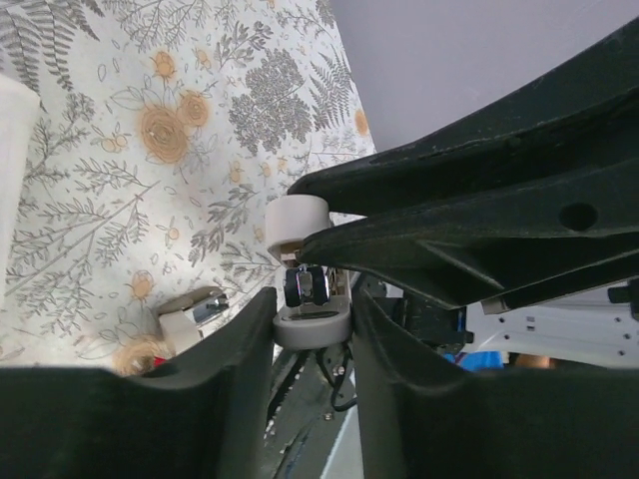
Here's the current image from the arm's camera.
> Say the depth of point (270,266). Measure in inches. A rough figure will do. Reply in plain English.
Point (270,266) sits about 16 in away.
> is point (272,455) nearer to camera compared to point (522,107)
nope
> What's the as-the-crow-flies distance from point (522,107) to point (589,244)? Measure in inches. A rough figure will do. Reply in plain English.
Close to 2 in.
